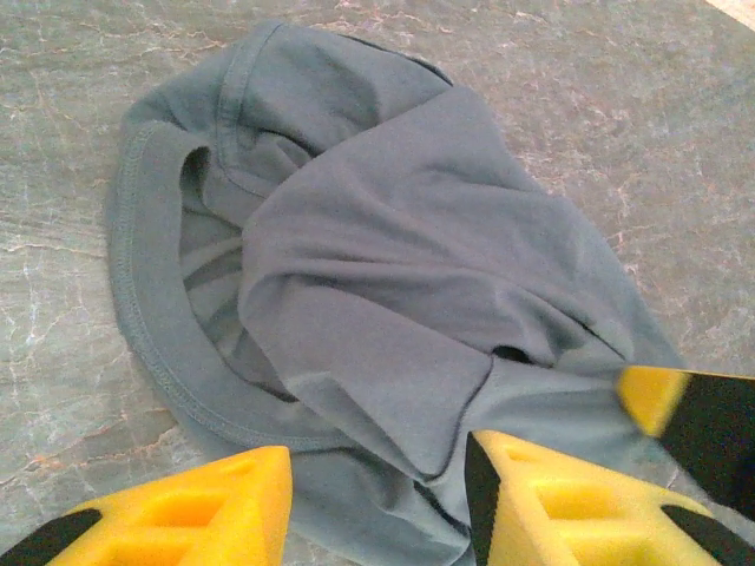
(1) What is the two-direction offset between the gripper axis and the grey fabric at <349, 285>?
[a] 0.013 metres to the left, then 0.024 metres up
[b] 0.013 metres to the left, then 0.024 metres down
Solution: b
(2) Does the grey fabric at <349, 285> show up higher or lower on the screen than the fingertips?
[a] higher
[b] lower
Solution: a
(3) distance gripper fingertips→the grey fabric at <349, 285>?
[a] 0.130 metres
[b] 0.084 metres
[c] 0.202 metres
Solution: a
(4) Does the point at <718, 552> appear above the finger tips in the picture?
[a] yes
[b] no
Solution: b
